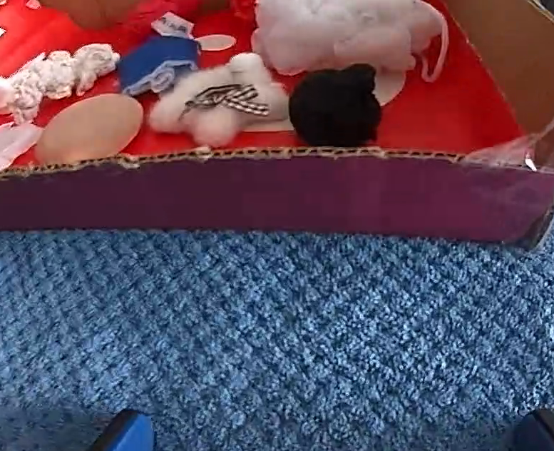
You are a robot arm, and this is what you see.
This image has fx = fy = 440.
Q: From where this photo was taken, how far away is the surface at column 349, row 339 in centimetres?
A: around 11.7 centimetres
Q: From where this photo was taken, how far away is the surface at column 398, row 140 in centimetres?
A: around 17.6 centimetres
Q: From where this photo was taken, how far away is the surface at column 177, row 140 in centimetres?
A: around 18.8 centimetres
Q: From where this photo was taken, how far away is the surface at column 445, row 10 in centimetres?
A: around 24.3 centimetres
Q: From where this photo was taken, how far away is the surface at column 421, row 218 in centimetres?
A: around 12.8 centimetres
Q: From where this photo was taken, how far away is the surface at column 135, row 178 in centimetres?
A: around 12.1 centimetres
